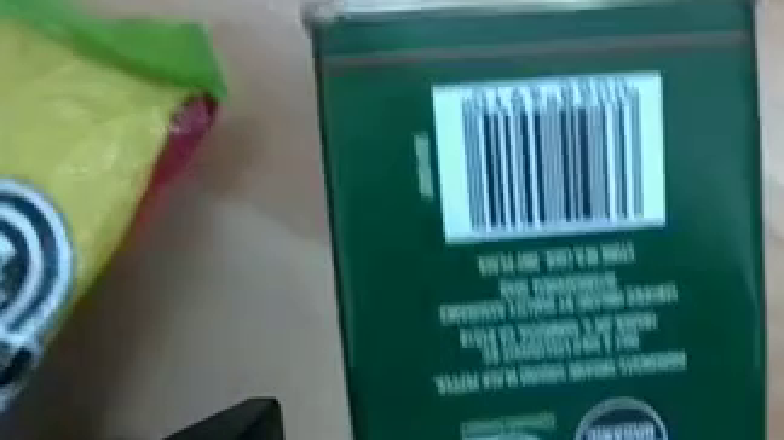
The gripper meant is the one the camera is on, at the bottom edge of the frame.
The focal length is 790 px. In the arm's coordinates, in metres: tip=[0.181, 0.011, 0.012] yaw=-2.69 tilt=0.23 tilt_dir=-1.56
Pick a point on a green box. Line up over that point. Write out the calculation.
Green box: at (545, 288)
Spot straight below the gripper: (574, 435)
Offset right in the picture ≈ -0.006 m
Offset up in the picture ≈ 0.021 m
Picture right, in the arm's axes = (cos(yaw), sin(yaw)) = (cos(-2.69), sin(-2.69)) = (-0.900, -0.436)
Picture up, in the arm's axes = (-sin(yaw), cos(yaw)) = (0.436, -0.900)
Move = offset right · picture right + offset up · picture up = -0.006 · (-0.900, -0.436) + 0.021 · (0.436, -0.900) = (0.015, -0.016) m
New position = tip + move = (0.181, 0.011) + (0.015, -0.016) = (0.196, -0.005) m
Distance to move = √(0.015² + (-0.016)²) = 0.022 m
Lined up before the move (within 0.02 m)? 0.022 ≥ 0.02, so no
